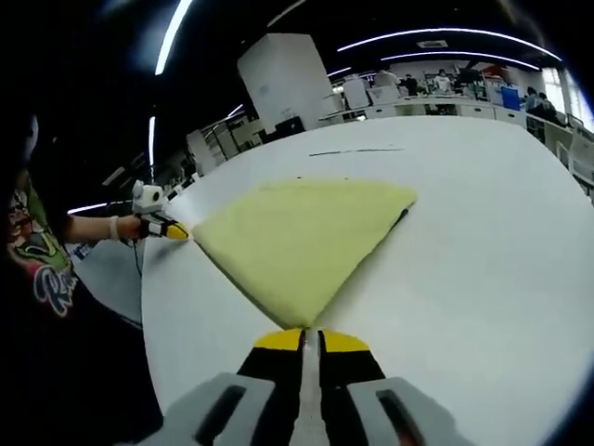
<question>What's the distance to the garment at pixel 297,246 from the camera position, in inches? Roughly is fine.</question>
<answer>8in</answer>
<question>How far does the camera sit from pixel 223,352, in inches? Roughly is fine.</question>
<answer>5in</answer>
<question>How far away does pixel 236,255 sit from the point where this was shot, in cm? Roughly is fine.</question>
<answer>23cm</answer>
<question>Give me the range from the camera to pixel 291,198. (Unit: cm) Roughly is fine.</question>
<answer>31cm</answer>
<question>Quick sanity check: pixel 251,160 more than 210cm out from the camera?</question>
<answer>no</answer>
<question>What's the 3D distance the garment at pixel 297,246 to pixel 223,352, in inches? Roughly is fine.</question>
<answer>5in</answer>
